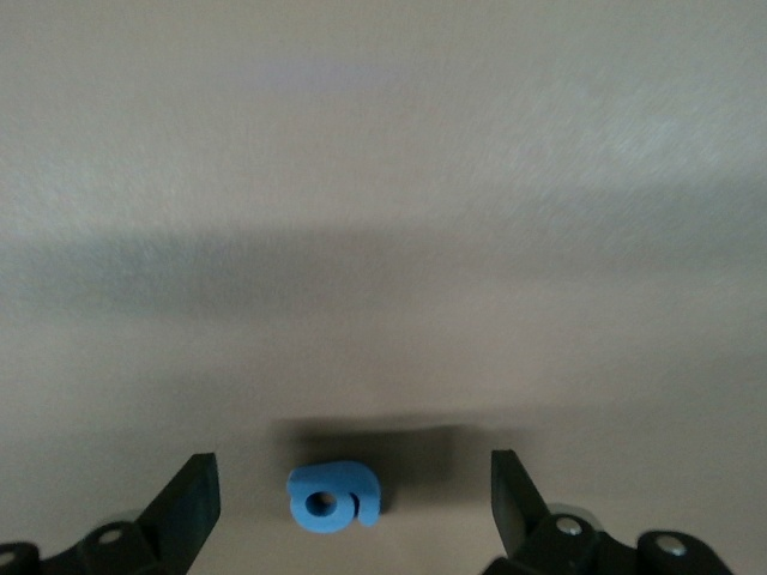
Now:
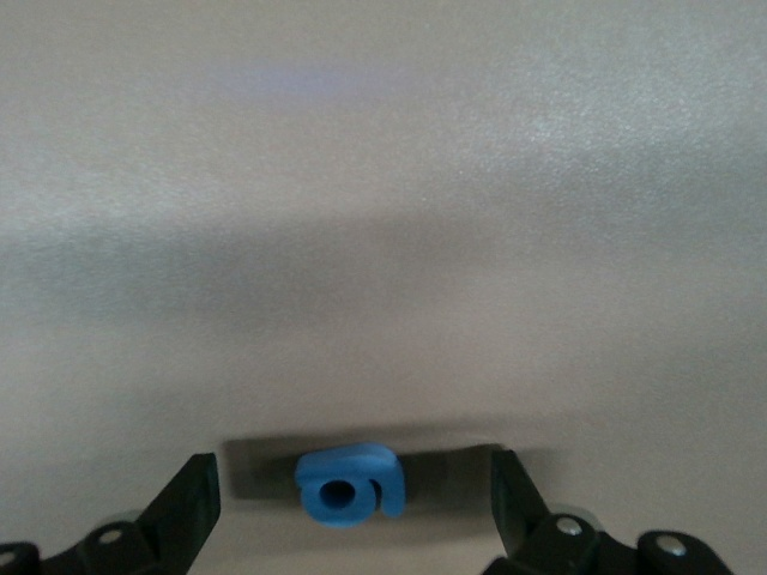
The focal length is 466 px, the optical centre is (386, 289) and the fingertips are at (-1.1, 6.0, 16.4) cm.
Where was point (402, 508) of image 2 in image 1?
[376, 517]
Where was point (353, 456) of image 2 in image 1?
[337, 471]
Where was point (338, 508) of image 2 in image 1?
[322, 516]
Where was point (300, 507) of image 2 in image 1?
[289, 513]
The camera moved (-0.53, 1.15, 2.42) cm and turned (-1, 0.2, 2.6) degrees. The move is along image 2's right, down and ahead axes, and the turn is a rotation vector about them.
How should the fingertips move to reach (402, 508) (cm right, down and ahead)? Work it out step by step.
Same point in image 1: (376, 517)
Lens distortion: small
Corrected for the turn = (376, 517) rotated by (1, -0.2, -2.6) degrees = (385, 507)
Parallax in x = 385 − 402 = -17 px
Pixels from centre = 385 − 386 = -1 px
Depth = (focal length × move right − pixels from centre × move ahead) / parallax = (466 × (-0.53) − (-1) × 2.42) / (-17) = (-246.98 − (-2.42)) / (-17) = -244.56 / (-17) = 14.4 cm
Right of the camera = (x − centre x) × depth / focal length = (402 − 386) × 14.4 / 466 = 0.5 cm
Down from the camera = (y − centre y) × depth / focal length = (508 − 289) × 14.4 / 466 = 6.8 cm
From the fingertips = (right, down, depth) − fingertips = (0.5, 6.8, 14.4) − (-1.1, 6.0, 16.4) = (1.6, 0.8, -2.0) cm
Is that point where the fingertips would close? yes
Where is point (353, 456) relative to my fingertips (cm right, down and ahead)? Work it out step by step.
Same point in image 1: (337, 471)
Lens distortion: small
Corrected for the turn = (337, 471) rotated by (1, -0.2, -2.6) degrees = (344, 464)
Parallax in x = 344 − 353 = -9 px, too small to triangulate
Depth ≈ 14.3 cm
Right of the camera = (x − centre x) × depth / focal length = (353 − 386) × 14.3 / 466 = -1.0 cm
Down from the camera = (y − centre y) × depth / focal length = (456 − 289) × 14.3 / 466 = 5.1 cm
From the fingertips = (right, down, depth) − fingertips = (-1.0, 5.1, 14.3) − (-1.1, 6.0, 16.4) = (0.1, -0.9, -2.1) cm
Is that point where the fingertips would close? maybe
